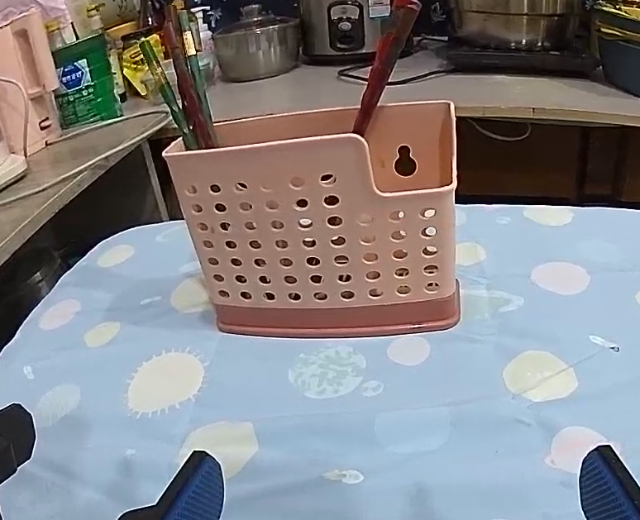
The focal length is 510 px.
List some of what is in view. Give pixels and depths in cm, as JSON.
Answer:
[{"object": "rice cooker", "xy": [346, 7], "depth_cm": 94.3}]

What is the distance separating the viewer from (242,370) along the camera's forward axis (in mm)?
352

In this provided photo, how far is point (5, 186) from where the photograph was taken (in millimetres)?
658

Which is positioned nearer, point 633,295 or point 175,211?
point 633,295

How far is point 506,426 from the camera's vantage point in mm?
269

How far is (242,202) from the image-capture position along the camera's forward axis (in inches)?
12.92

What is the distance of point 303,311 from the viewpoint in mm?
366

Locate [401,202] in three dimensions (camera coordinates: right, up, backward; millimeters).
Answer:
(49, 35, -309)

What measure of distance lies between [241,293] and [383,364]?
0.117 meters

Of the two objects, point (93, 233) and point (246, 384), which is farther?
point (93, 233)

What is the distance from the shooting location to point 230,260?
0.360 meters

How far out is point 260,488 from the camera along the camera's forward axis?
0.265 meters

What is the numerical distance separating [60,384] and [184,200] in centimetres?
18.4

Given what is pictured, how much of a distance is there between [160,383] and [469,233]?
296mm

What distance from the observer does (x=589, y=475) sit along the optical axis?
0.098 meters

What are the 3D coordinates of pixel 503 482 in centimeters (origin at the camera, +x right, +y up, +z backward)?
(9.4, -11.6, -23.8)

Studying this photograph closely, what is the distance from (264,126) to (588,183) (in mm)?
703

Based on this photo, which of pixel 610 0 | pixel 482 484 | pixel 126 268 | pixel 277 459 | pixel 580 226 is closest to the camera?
pixel 482 484
